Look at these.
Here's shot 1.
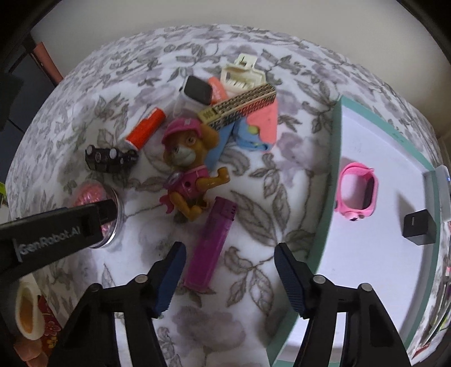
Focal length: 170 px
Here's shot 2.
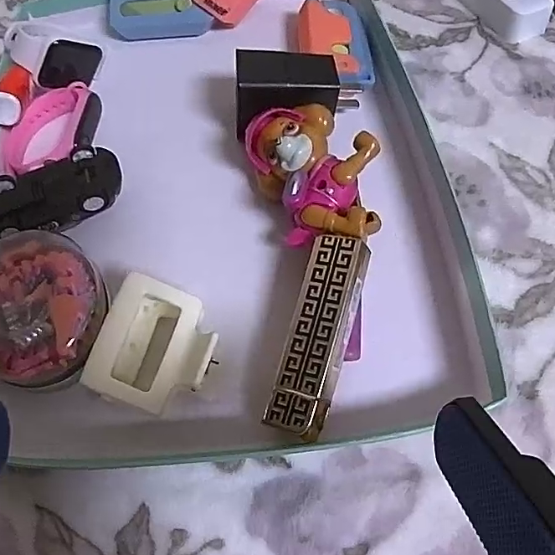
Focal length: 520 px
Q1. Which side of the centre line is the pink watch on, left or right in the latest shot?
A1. Left.

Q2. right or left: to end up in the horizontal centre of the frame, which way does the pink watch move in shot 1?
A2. Left.

